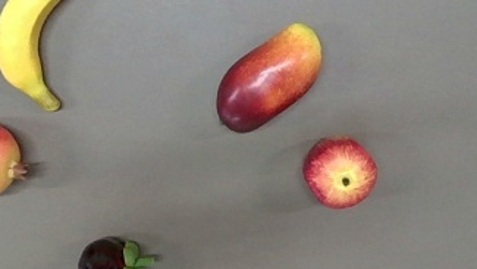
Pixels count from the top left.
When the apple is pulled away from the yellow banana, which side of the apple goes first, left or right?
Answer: Right.
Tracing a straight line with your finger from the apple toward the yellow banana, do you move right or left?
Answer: Left.
